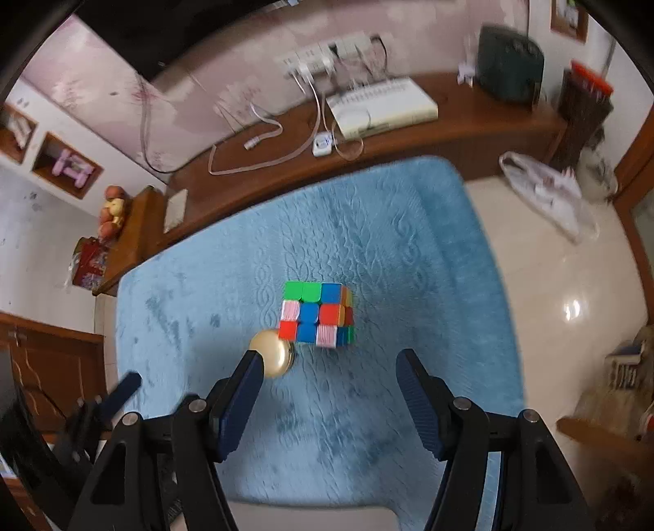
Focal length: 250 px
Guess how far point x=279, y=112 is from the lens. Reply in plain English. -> It's about 0.819 m away.
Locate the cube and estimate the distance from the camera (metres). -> x=313, y=315, 0.213 m
